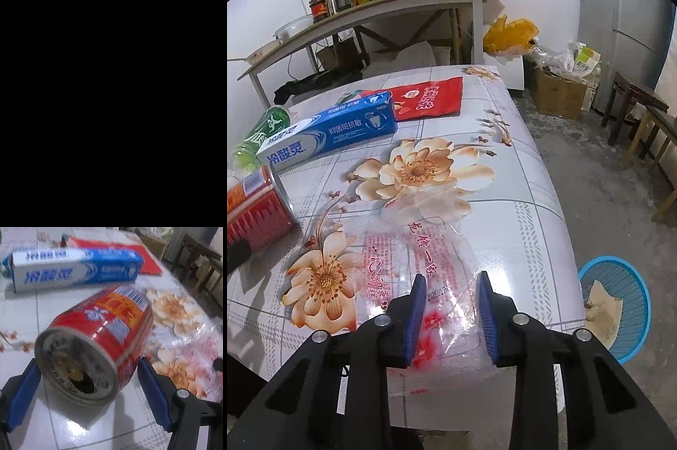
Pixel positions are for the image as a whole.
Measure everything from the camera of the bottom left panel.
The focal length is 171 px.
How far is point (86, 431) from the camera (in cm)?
11.3
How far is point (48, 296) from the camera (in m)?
0.217
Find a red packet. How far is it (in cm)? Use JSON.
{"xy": [153, 265], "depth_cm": 33.8}
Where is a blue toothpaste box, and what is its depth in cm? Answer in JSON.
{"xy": [75, 270], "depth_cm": 22.1}
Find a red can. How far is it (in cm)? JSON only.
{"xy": [97, 344], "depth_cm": 8.6}
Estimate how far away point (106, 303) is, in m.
0.112
